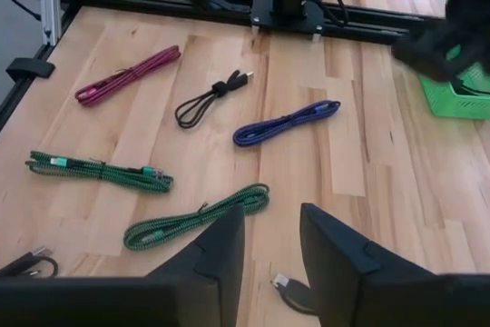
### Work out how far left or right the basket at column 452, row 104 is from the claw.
28.0 centimetres right

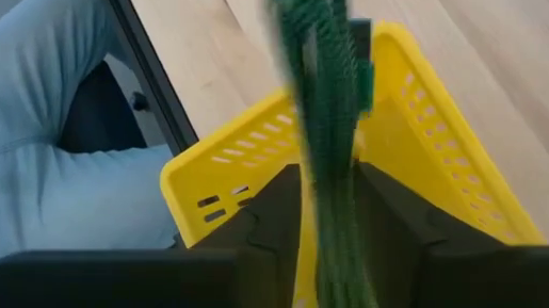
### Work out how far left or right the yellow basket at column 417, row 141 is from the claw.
4.6 centimetres right

